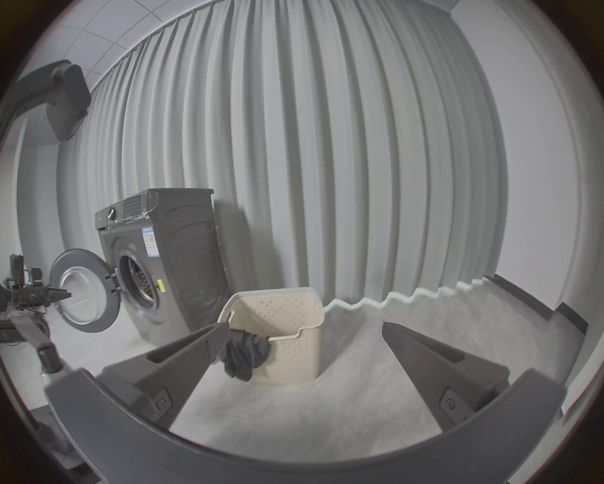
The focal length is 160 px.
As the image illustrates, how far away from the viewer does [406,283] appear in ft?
3.34

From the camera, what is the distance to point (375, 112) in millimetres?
737

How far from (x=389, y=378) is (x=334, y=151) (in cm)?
116.8

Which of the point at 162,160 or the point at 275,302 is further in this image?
the point at 162,160

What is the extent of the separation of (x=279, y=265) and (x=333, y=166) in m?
0.70

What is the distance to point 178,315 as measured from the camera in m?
0.54

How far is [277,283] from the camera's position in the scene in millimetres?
1122

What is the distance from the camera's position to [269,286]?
1.09m

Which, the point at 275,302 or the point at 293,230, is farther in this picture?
the point at 293,230

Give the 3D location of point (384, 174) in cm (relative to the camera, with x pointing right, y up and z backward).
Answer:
(46.5, 38.2, -83.6)

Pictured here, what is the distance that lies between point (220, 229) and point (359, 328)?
1.03 m

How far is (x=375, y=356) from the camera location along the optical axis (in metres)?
0.66

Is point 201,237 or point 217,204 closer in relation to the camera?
point 201,237

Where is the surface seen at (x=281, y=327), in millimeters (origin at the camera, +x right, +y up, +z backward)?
(-109, -430, -758)

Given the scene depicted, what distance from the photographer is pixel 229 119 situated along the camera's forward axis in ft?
2.78

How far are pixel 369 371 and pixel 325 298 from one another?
0.54 m

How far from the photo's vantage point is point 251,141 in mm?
841

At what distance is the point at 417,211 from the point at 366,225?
1.125 feet

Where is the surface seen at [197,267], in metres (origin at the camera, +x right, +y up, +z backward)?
(-0.480, -0.117, -0.661)

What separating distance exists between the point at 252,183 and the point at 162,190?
508 mm

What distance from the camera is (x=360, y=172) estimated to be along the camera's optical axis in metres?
0.84
